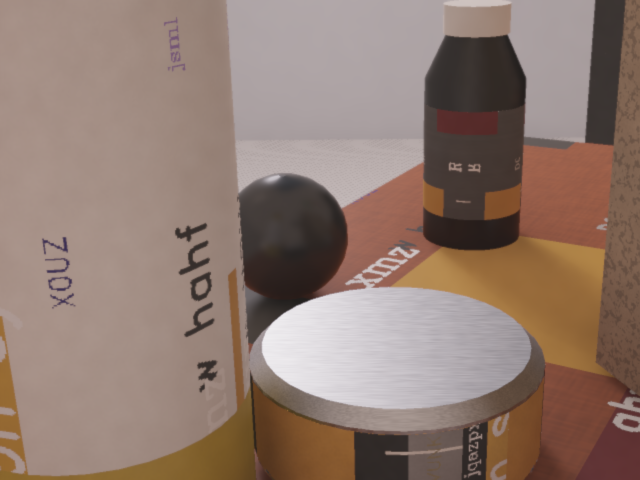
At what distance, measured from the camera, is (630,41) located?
276mm

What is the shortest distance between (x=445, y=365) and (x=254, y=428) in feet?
0.192

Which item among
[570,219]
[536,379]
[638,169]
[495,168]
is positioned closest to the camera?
[536,379]

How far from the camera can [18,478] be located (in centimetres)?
20.1

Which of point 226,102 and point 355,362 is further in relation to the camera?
point 355,362

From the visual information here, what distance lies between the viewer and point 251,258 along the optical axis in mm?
357

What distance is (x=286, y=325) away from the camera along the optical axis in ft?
0.912

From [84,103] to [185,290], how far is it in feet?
0.152

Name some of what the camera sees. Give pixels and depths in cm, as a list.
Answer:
- can (396,389): 24.0 cm
- bottle (474,130): 40.9 cm

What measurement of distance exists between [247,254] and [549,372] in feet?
0.397

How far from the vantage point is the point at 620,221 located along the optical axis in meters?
0.293

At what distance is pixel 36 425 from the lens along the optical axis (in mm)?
195

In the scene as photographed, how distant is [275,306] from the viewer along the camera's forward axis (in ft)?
1.234

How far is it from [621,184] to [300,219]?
121 millimetres

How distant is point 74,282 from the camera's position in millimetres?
185

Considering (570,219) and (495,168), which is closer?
(495,168)

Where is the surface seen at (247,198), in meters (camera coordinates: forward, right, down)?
(0.362, -0.028, -0.016)

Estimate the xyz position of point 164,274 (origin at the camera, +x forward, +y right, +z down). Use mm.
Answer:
(193, -33, 7)
